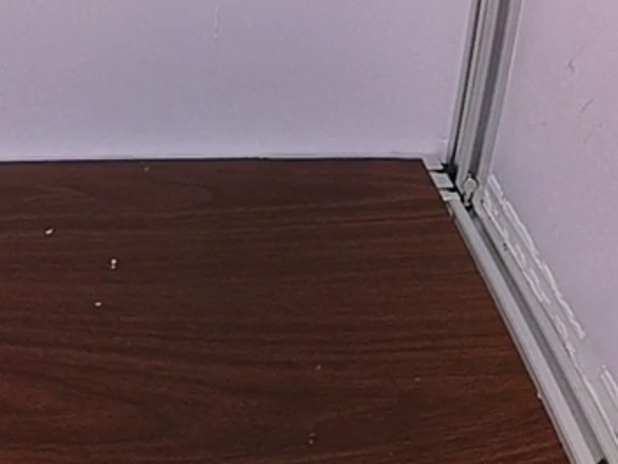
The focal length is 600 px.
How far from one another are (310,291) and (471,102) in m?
0.224

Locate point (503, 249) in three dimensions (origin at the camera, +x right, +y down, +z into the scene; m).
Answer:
(0.138, 0.013, 0.408)

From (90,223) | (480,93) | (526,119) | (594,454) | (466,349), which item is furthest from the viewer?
(480,93)

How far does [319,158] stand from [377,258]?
125 millimetres

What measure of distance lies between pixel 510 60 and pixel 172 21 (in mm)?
255

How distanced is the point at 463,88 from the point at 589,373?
25.3cm

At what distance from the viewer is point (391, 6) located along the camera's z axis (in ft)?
1.379

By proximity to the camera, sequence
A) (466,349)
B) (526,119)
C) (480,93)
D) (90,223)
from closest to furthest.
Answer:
(466,349) < (90,223) < (526,119) < (480,93)

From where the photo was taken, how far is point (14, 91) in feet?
1.391

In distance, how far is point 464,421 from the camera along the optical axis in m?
0.255

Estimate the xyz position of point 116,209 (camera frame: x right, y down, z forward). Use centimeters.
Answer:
(-12.8, -1.4, 38.3)

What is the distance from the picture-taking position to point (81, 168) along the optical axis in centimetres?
42.5

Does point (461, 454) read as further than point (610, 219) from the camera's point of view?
No

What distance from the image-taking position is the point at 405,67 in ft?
1.472

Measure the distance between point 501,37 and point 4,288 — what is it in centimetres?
38.2

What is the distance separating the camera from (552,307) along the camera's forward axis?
0.354m

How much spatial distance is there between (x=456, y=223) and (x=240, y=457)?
22.7cm

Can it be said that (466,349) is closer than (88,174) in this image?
Yes

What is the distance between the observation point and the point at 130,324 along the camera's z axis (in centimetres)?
29.6

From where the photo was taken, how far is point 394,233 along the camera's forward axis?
0.376 m

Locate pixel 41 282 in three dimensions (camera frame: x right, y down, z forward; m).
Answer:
(-0.153, 0.030, 0.317)

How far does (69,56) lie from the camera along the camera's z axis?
1.360 ft

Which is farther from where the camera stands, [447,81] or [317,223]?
[447,81]
